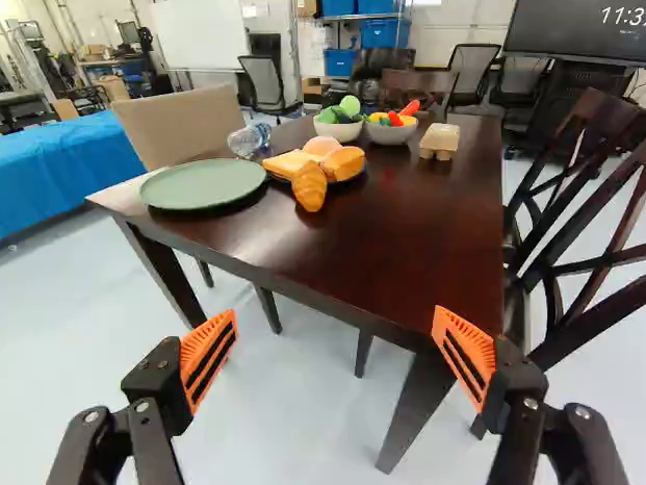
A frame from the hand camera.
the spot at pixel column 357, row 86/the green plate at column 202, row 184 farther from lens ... The spot at pixel column 357, row 86
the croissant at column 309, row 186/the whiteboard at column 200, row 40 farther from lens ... The whiteboard
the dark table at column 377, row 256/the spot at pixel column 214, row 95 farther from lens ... The spot at pixel column 214, row 95
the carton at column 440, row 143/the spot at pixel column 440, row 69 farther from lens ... The spot at pixel column 440, row 69
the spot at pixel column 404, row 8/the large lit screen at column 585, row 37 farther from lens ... The spot at pixel column 404, row 8
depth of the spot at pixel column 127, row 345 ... 105.0 cm
